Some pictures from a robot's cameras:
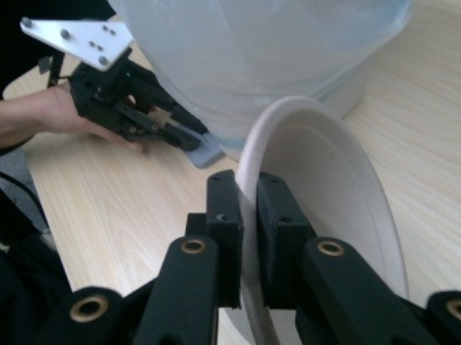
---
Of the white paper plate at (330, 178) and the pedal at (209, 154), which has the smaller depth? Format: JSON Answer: {"estimate": "white paper plate"}
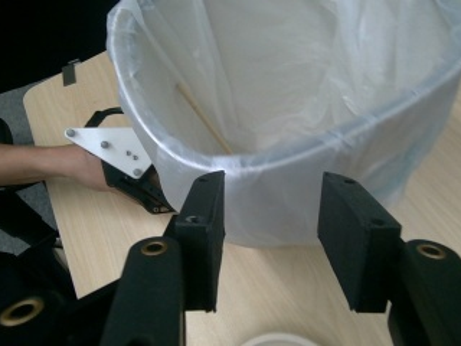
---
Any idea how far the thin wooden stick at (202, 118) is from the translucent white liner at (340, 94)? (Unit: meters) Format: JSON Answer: {"estimate_m": 0.144}
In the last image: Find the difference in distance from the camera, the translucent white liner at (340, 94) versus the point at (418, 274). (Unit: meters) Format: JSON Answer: {"estimate_m": 0.255}
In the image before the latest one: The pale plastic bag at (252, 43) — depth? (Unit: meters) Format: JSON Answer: {"estimate_m": 0.173}
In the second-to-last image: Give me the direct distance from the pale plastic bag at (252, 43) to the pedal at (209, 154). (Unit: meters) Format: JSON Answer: {"estimate_m": 0.171}
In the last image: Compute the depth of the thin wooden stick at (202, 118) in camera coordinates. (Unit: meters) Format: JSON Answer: {"estimate_m": 0.327}
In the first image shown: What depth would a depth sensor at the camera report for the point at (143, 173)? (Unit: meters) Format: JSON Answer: {"estimate_m": 0.353}
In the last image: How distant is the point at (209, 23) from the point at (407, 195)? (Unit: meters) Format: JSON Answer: {"estimate_m": 0.295}
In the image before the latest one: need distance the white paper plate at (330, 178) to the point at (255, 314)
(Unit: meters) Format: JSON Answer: {"estimate_m": 0.117}
